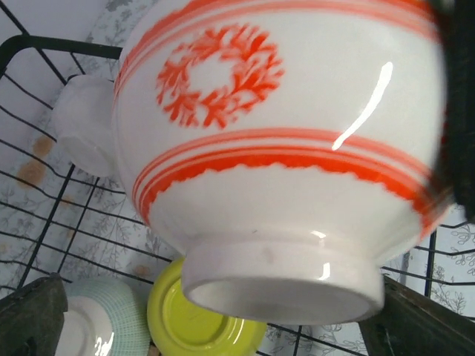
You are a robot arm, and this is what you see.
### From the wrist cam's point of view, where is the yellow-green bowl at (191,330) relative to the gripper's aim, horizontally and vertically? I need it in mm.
left: 12, then down: 148

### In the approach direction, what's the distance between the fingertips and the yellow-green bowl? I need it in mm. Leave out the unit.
109

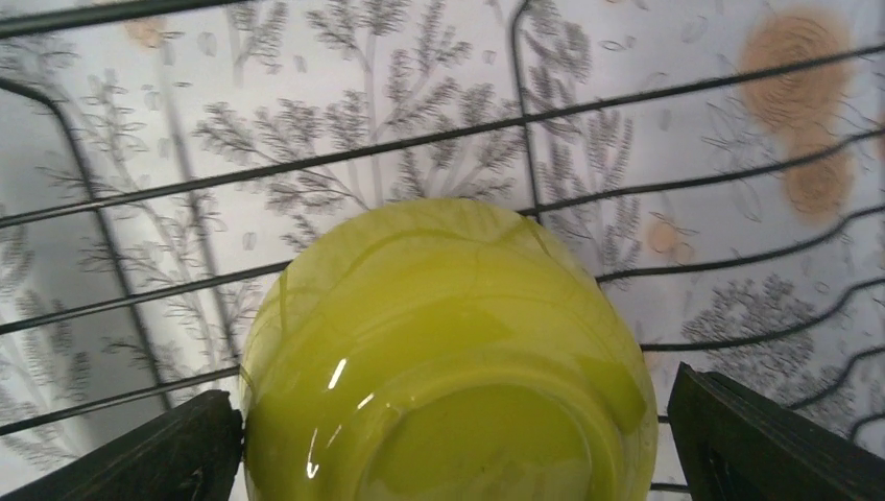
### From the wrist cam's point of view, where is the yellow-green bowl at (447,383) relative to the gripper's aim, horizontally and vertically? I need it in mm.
left: 1, then up: 18

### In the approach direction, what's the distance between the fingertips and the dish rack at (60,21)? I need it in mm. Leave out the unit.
70

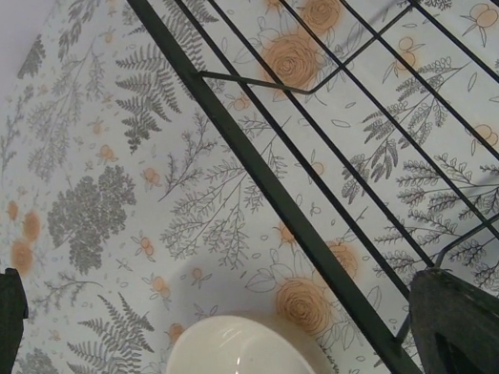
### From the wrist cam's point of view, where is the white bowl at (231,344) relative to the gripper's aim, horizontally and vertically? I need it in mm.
right: 14, then down: 179

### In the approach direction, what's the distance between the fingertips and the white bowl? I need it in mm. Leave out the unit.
131

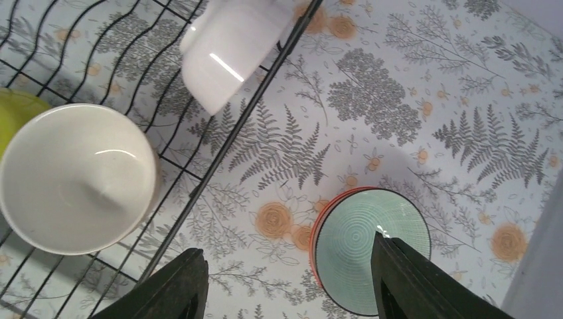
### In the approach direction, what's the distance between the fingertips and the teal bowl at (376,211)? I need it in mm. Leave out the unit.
172

